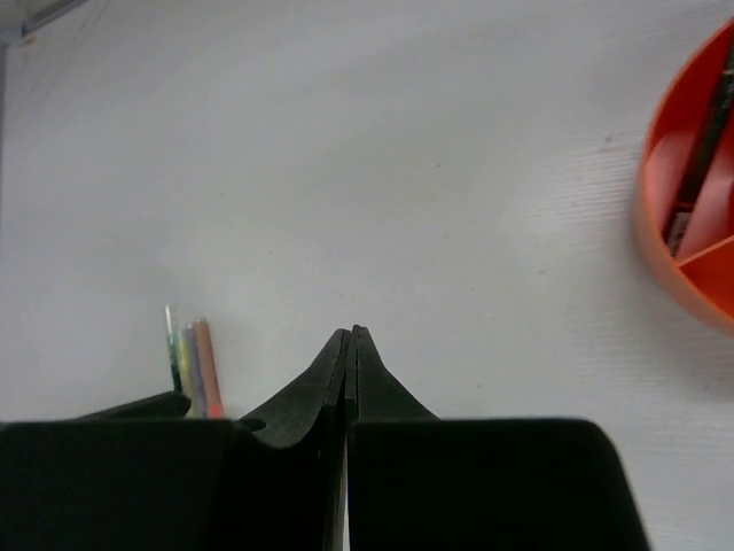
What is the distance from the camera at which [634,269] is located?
0.264 m

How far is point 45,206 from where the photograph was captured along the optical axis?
549 millimetres

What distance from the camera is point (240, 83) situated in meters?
0.416

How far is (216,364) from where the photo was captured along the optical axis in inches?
15.93

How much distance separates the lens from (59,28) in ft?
1.854

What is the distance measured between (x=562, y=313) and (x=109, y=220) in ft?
1.511

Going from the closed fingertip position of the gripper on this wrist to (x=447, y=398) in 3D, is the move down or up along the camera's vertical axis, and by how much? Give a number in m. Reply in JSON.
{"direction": "down", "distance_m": 0.062}

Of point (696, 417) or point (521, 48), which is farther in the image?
point (521, 48)

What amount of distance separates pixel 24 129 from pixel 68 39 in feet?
0.429

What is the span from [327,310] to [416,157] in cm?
13.4

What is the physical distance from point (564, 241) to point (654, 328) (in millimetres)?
71

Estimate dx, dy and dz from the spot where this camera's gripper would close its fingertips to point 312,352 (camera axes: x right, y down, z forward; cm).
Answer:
(-4.0, 3.9, 21.0)

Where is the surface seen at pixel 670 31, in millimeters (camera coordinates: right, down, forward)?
(177, -145, 264)

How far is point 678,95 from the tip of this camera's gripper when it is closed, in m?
0.181

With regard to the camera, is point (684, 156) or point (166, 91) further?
point (166, 91)

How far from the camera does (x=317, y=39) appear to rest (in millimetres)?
379

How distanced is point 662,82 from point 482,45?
0.382 feet

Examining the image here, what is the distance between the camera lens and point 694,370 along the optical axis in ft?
0.812

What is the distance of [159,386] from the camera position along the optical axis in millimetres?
434

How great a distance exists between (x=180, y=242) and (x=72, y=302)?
181 mm

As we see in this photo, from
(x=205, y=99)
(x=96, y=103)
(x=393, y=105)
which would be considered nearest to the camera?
(x=393, y=105)

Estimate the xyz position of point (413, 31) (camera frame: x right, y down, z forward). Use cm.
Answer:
(3.3, -18.6, 33.9)

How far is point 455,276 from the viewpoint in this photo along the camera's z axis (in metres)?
0.312

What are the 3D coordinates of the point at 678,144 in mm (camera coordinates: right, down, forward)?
(169, -74, 245)

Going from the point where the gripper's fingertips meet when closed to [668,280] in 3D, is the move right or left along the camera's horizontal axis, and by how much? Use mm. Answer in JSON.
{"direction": "right", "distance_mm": 143}

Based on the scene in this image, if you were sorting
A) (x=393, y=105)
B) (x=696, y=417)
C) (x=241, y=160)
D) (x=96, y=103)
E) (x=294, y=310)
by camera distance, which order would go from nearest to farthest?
(x=696, y=417)
(x=393, y=105)
(x=294, y=310)
(x=241, y=160)
(x=96, y=103)

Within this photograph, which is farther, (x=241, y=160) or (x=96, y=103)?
(x=96, y=103)
